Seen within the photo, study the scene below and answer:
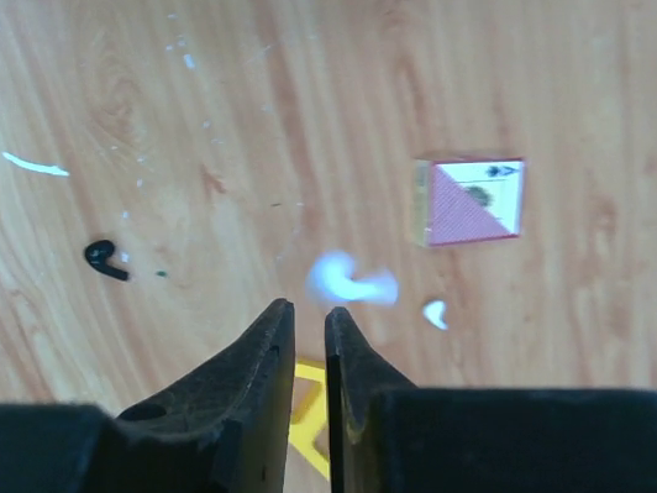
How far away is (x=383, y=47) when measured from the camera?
1.222ft

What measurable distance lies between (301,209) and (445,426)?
34.2cm

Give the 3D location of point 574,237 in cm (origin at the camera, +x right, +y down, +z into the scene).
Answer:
(23.0, -0.8, 49.2)

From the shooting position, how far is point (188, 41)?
1.045ft

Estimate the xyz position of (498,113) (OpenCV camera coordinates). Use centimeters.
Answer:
(13.6, -10.7, 42.5)

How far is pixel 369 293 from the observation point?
0.41 meters

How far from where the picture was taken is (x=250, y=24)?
332 mm

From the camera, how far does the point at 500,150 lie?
435mm

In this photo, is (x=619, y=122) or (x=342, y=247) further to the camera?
(x=619, y=122)

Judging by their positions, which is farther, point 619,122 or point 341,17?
point 619,122

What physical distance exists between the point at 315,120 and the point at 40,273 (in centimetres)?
19.8

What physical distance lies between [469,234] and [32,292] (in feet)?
1.00

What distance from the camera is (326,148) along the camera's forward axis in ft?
1.22

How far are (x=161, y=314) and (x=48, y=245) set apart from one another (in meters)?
0.08

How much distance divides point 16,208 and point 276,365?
0.841 feet

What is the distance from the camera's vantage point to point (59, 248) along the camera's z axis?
12.30 inches

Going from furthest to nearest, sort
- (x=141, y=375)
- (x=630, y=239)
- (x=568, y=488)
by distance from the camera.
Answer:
(x=630, y=239) → (x=141, y=375) → (x=568, y=488)

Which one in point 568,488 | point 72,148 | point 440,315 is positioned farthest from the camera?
point 440,315

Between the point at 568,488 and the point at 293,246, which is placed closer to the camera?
the point at 568,488

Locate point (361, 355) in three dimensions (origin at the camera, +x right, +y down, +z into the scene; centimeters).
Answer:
(0.6, 2.1, 10.2)

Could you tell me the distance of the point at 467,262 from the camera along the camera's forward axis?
444 millimetres

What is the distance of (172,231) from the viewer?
1.109 feet

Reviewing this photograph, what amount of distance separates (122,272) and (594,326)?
0.45 meters
